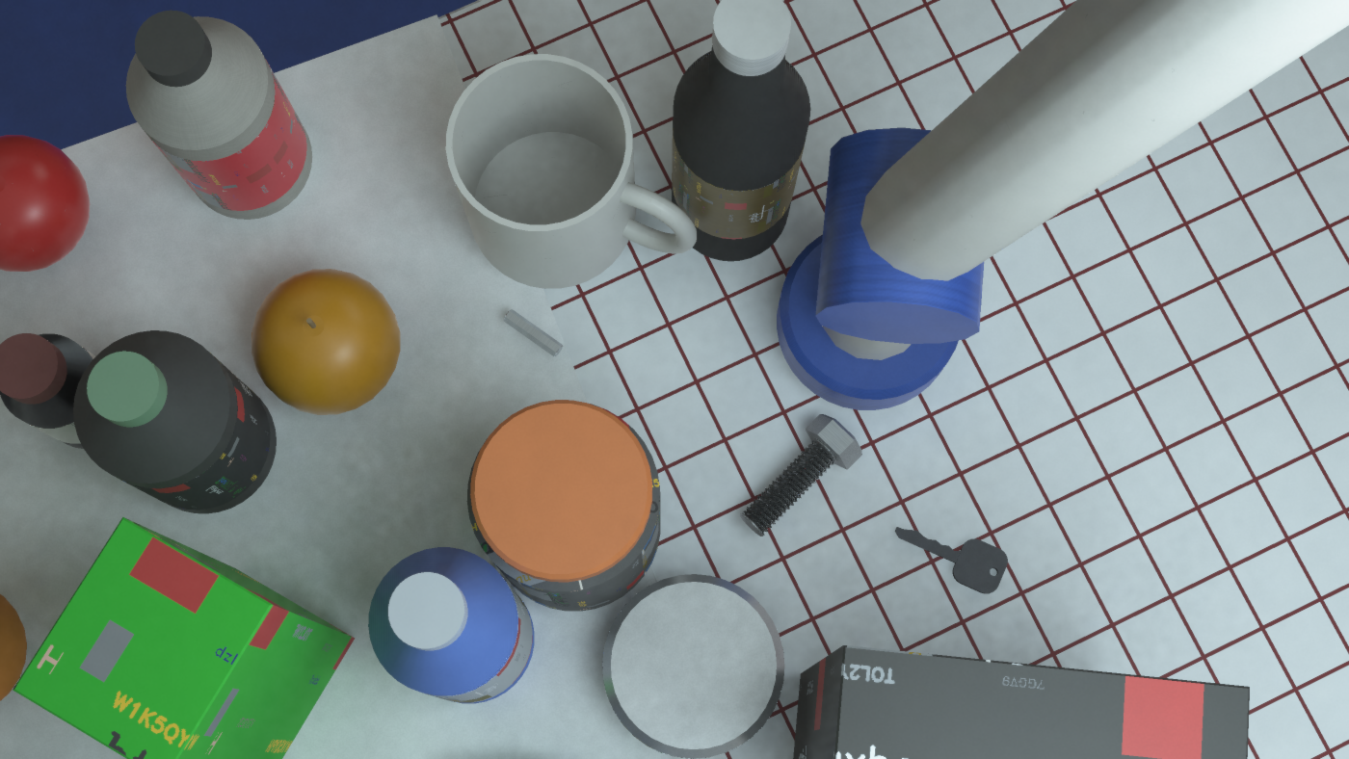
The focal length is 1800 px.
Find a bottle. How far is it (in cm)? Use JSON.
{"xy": [740, 132], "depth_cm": 75.6}
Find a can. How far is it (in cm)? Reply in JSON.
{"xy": [693, 666], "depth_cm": 83.6}
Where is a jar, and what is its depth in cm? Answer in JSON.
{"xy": [567, 504], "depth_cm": 75.8}
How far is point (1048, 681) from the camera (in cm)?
65.9
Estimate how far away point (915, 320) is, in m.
0.743
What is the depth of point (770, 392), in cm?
90.0
